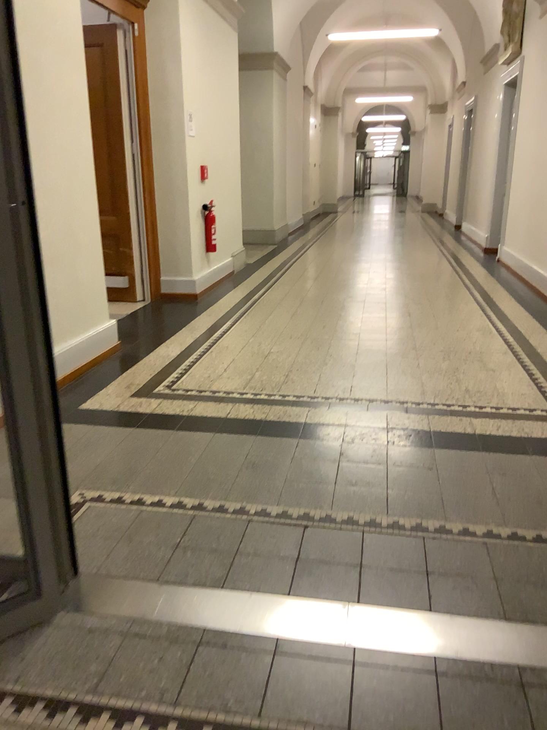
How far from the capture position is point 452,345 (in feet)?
13.9

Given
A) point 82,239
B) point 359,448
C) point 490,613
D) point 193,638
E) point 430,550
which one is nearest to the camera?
point 193,638

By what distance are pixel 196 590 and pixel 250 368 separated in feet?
6.87

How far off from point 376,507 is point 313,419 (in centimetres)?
86

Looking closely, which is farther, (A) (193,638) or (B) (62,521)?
(B) (62,521)

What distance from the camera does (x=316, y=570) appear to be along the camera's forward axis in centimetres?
186

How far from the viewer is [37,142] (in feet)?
10.9

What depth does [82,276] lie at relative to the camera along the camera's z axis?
3.73 m

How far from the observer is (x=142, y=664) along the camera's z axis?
150 centimetres

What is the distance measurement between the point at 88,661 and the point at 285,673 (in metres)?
0.49

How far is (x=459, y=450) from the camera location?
2660 millimetres

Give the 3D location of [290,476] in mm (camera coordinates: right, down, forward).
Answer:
(74, 480, 2434)

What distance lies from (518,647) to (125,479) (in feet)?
5.01

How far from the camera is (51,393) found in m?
1.65

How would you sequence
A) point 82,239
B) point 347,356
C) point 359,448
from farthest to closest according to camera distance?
point 347,356 > point 82,239 > point 359,448

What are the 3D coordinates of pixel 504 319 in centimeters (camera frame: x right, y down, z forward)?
(186, -30, 486)

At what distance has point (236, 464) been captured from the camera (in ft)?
8.31

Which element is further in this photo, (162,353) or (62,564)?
(162,353)

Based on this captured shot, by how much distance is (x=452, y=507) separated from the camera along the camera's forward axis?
2197mm

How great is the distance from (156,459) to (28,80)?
7.01ft

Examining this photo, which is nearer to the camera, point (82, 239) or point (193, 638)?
point (193, 638)

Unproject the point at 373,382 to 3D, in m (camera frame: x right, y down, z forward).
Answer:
(0.59, 0.15, 3.53)

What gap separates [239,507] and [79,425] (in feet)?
3.76
